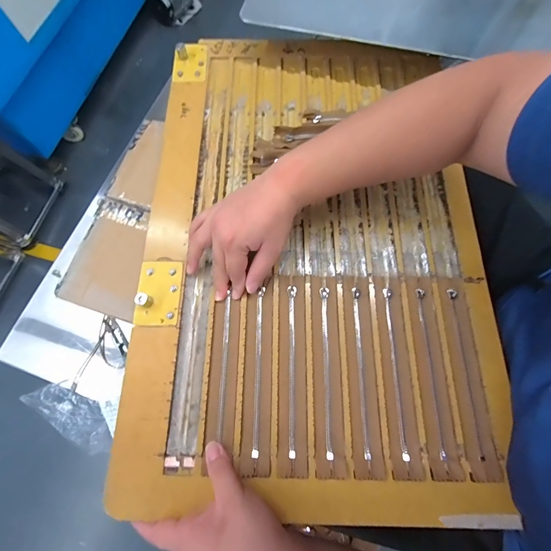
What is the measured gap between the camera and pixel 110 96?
4.805 ft

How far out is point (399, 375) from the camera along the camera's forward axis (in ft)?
1.105

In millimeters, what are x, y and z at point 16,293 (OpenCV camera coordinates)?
(-1082, 76, 1182)

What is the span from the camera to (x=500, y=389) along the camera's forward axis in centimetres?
32.3

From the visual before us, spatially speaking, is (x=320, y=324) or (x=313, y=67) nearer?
(x=320, y=324)

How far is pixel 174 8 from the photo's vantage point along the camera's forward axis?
157.3 cm

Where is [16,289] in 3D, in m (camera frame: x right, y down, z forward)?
(-1.081, 0.060, 1.182)

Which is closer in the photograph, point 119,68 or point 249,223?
point 249,223

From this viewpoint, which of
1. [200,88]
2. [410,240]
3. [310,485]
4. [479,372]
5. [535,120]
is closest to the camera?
[535,120]

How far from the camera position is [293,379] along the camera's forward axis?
1.096 ft

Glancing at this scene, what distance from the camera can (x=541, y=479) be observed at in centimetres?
24.8

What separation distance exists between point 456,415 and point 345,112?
0.448 m

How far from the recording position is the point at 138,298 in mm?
345

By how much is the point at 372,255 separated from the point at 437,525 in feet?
0.981

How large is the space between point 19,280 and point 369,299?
1442 mm

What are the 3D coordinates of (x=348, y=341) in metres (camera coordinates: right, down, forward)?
(0.089, 0.081, 0.347)

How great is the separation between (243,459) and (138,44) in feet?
6.618

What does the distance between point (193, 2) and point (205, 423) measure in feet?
7.271

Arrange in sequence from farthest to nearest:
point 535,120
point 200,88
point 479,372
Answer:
point 200,88 > point 479,372 > point 535,120

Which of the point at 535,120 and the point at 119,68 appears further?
the point at 119,68

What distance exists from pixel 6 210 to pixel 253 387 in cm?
148.5

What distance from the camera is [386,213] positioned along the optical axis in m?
0.399

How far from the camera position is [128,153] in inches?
17.26
